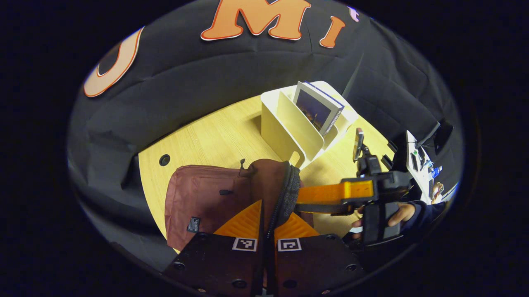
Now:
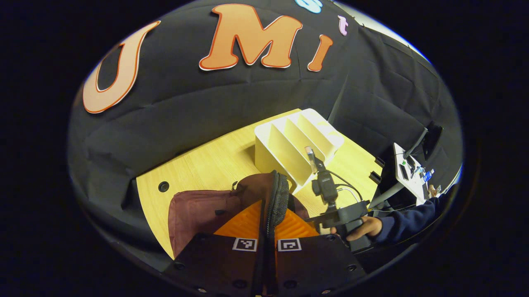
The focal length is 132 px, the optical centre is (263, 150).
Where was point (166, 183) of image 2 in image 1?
[167, 156]
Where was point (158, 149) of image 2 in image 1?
[160, 121]
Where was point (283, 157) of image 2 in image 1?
[292, 127]
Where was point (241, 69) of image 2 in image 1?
[247, 38]
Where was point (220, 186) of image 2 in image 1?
[223, 157]
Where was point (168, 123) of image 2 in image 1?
[170, 94]
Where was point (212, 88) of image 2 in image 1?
[215, 57]
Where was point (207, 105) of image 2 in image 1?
[210, 74]
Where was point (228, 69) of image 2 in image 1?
[233, 39]
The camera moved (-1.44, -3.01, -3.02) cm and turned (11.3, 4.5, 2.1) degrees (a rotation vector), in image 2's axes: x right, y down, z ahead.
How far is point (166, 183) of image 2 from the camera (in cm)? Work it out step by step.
Match in image 1: (167, 156)
Lens distortion: too large to triangulate
Estimated depth ≈ 40.3 cm
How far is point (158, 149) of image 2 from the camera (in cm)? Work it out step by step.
Match in image 1: (160, 121)
Lens distortion: too large to triangulate
Estimated depth ≈ 38.2 cm
